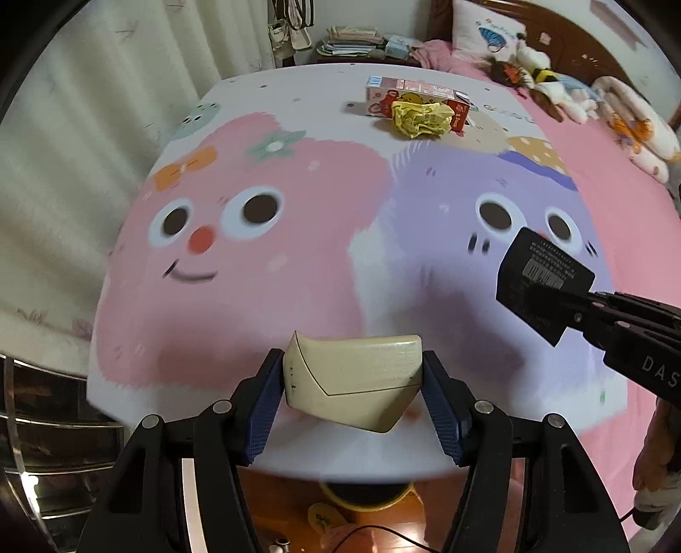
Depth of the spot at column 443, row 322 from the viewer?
202 mm
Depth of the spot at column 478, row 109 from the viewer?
328 mm
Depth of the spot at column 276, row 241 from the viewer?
229 mm
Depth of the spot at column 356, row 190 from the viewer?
250 mm
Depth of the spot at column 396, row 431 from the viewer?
172 mm
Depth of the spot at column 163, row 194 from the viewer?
262 mm
